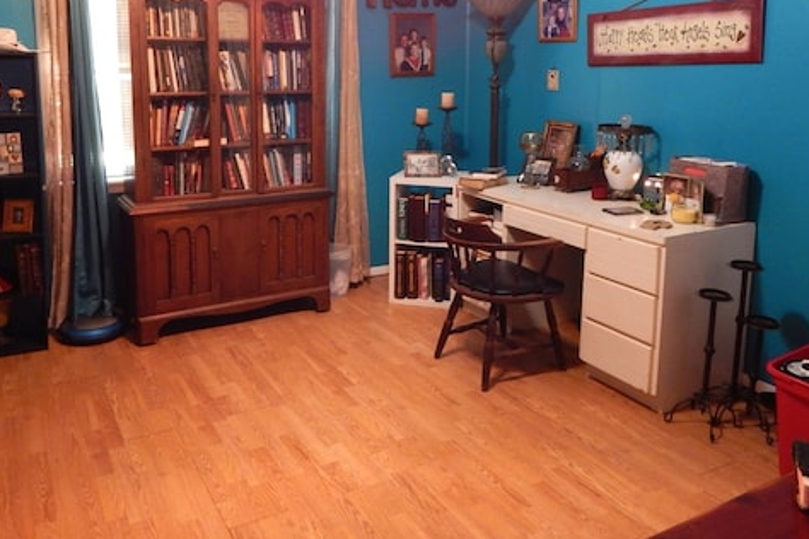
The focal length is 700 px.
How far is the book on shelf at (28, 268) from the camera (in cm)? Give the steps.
Edge pixels: (28, 242), (32, 294)
Physical span ≈ 25.0 cm
Span in pixels = √((32 − 28)² + (294 − 242)²) = 52 px
Distance = focal length × physical span / span in pixels = 700 × 25.0 / 52 = 336.5 cm
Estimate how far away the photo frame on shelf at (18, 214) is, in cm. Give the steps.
Edge pixels: (18, 198), (18, 233)
Physical span ≈ 16.5 cm
Span in pixels = 233 − 198 = 35 px
Distance = focal length × physical span / span in pixels = 700 × 16.5 / 35 = 330.0 cm
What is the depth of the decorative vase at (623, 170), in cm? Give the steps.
Edge pixels: (622, 149), (622, 197)
Physical span ≈ 22.7 cm
Span in pixels = 197 − 149 = 48 px
Distance = focal length × physical span / span in pixels = 700 × 22.7 / 48 = 331.0 cm
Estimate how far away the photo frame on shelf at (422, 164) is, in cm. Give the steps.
Edge pixels: (402, 164), (441, 164)
Physical span ≈ 22.2 cm
Span in pixels = 441 − 402 = 39 px
Distance = focal length × physical span / span in pixels = 700 × 22.2 / 39 = 398.5 cm
